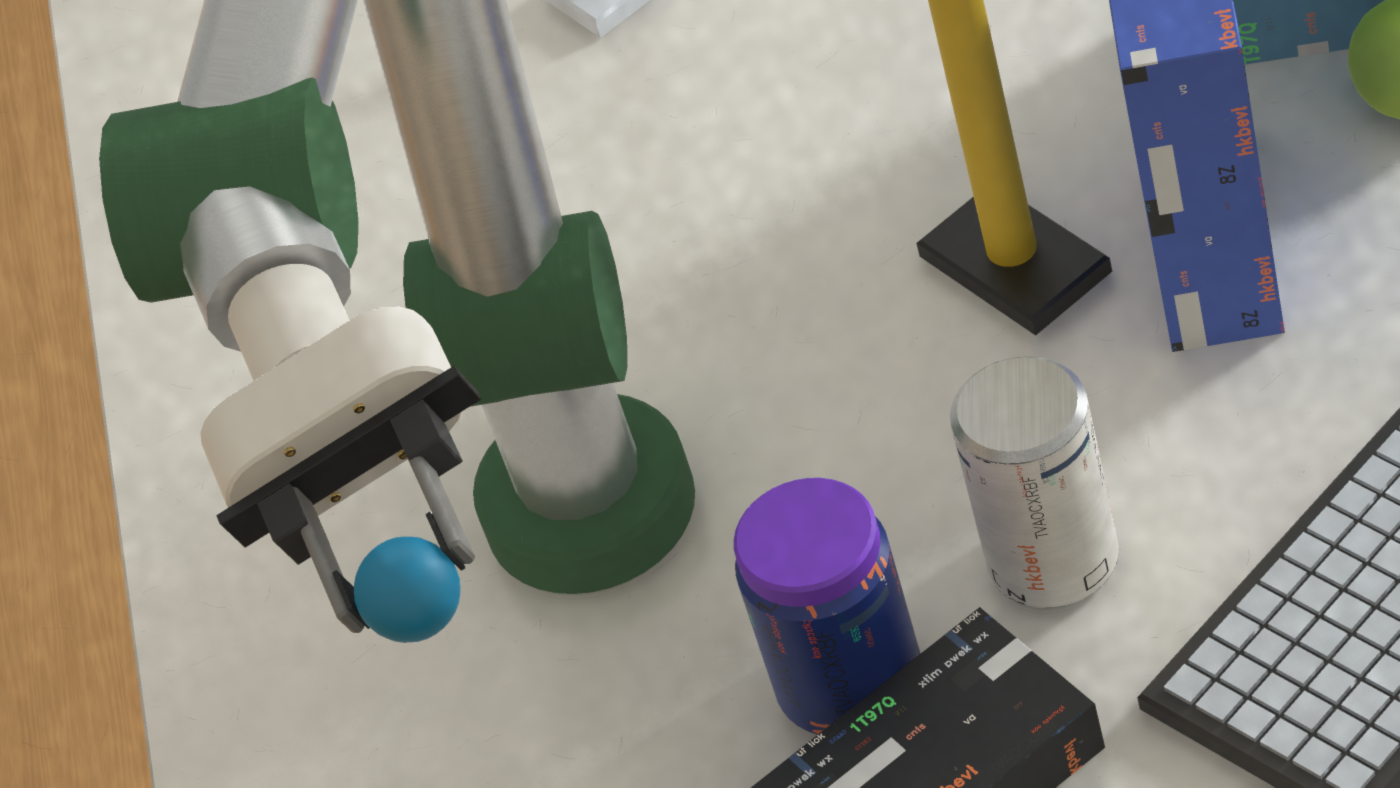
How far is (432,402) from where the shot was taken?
62.69 inches

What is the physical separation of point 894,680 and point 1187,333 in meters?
0.267

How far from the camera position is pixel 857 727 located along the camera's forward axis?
184.1 cm

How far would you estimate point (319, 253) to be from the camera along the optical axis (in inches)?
64.92

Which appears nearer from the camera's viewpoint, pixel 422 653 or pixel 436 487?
pixel 436 487

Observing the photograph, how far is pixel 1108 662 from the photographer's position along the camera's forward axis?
1.882 metres

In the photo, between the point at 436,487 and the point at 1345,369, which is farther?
the point at 1345,369

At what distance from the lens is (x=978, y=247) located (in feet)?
6.747

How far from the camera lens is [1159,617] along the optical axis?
1893 millimetres

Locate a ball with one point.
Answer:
[407,589]

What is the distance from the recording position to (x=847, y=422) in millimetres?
2017

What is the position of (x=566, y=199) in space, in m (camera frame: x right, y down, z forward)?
(-0.075, -0.109, 2.167)

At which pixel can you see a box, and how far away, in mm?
[1198,169], 1899 mm

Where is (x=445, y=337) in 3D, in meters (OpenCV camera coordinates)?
(-0.122, -0.027, 1.859)

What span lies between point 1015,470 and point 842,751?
0.513ft

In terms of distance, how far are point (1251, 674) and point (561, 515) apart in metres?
0.363

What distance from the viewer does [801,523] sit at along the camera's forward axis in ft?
5.976

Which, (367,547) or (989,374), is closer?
(989,374)

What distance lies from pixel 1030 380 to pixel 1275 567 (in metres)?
0.154
